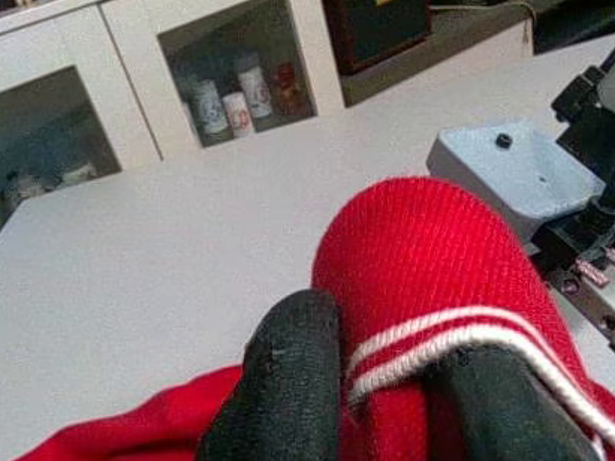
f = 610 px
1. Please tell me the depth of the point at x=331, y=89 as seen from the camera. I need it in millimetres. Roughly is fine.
1093
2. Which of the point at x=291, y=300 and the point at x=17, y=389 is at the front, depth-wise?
point at x=291, y=300
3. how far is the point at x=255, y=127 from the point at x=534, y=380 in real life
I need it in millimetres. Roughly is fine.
1087
